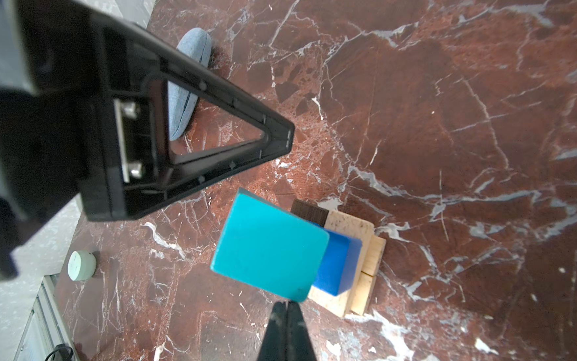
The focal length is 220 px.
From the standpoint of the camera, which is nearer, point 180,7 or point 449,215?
point 449,215

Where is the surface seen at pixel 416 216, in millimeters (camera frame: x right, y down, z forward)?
(89, 23, 156)

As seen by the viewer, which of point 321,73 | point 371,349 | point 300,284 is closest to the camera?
point 300,284

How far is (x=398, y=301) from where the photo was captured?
15.0cm

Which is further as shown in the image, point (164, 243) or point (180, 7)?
point (180, 7)

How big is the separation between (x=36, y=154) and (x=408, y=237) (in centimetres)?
18.6

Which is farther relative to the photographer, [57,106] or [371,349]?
[371,349]

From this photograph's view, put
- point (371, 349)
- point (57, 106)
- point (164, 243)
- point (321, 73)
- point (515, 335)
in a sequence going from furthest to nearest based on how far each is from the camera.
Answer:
1. point (164, 243)
2. point (321, 73)
3. point (371, 349)
4. point (515, 335)
5. point (57, 106)

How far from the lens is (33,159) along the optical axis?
59 mm

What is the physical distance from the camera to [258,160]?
0.360 ft

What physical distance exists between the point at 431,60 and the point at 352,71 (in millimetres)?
61

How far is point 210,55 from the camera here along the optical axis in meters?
0.343

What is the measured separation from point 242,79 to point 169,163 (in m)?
0.222

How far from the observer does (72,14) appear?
0.057 metres

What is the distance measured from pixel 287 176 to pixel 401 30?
15.3 centimetres

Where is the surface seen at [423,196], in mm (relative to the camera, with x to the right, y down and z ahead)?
(94, 10, 157)

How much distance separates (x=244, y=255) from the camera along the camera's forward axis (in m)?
0.084

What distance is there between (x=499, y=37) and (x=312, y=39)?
0.507 ft

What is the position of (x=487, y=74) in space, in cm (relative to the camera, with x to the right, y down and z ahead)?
(13.4, -6.7, 15.5)

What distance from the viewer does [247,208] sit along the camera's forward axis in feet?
0.276

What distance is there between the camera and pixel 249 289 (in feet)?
0.695

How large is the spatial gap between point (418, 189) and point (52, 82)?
0.185 metres

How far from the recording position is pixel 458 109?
0.520ft
